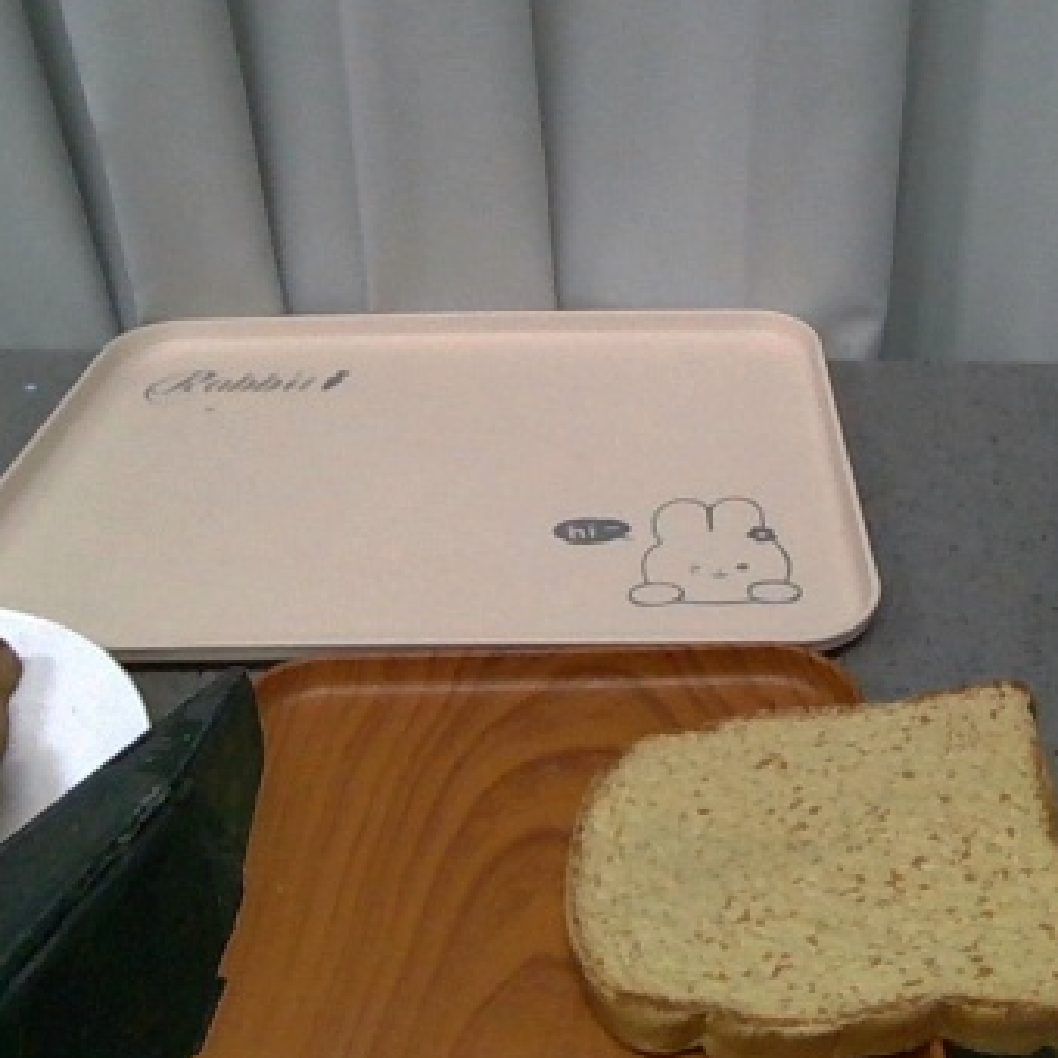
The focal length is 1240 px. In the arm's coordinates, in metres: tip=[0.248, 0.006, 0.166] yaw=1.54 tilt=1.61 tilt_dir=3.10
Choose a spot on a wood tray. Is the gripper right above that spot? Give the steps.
Wood tray: pixel (406, 1012)
Where the gripper would land: below the picture
Offset right in the picture ≈ -0.080 m
Offset up in the picture ≈ 0.145 m
Picture right, in the arm's axes = (cos(yaw), sin(yaw)) = (cos(1.54), sin(1.54)) = (0.031, 1.000)
Picture up, in the arm's axes = (-sin(yaw), cos(yaw)) = (-1.000, 0.031)
Move = offset right × picture right + offset up × picture up = -0.080 × (0.031, 1.000) + 0.145 × (-1.000, 0.031) = (-0.147, -0.076) m
Target = tip + move = (0.248, 0.006) + (-0.147, -0.076) = (0.101, -0.070) m
Length of the move = √((-0.147)² + (-0.076)²) = 0.165 m
Lined up (within 0.02 m)? 0.165 ≥ 0.02, so no
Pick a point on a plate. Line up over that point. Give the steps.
Plate: pixel (73, 711)
Where the gripper would land: below the picture
Offset right in the picture ≈ -0.200 m
Offset up in the picture ≈ 0.232 m
Picture right, in the arm's axes = (cos(yaw), sin(yaw)) = (cos(1.54), sin(1.54)) = (0.031, 1.000)
Picture up, in the arm's axes = (-sin(yaw), cos(yaw)) = (-1.000, 0.031)
Move = offset right × picture right + offset up × picture up = -0.200 × (0.031, 1.000) + 0.232 × (-1.000, 0.031) = (-0.238, -0.193) m
Target = tip + move = (0.248, 0.006) + (-0.238, -0.193) = (0.010, -0.187) m
Length of the move = √((-0.238)² + (-0.193)²) = 0.306 m
Lined up to begin with (within 0.02 m)? 0.306 ≥ 0.02, so no
